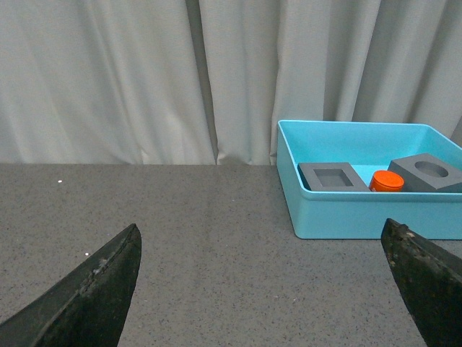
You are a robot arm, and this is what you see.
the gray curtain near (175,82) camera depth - 53.2 cm.
